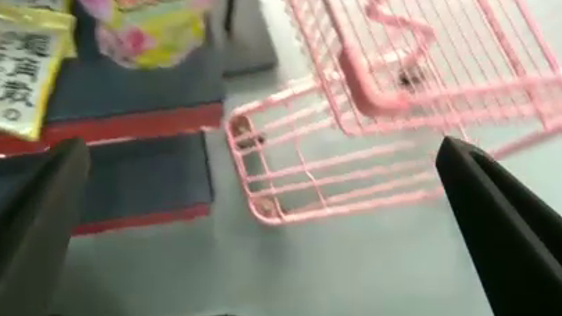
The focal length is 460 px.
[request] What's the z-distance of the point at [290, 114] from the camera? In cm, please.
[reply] 117.5
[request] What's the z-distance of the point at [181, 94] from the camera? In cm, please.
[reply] 62.2
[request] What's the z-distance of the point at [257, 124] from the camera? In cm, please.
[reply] 114.4
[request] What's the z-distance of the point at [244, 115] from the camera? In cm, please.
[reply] 105.7
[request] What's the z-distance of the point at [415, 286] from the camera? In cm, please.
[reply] 115.2
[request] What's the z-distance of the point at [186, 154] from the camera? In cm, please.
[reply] 99.5
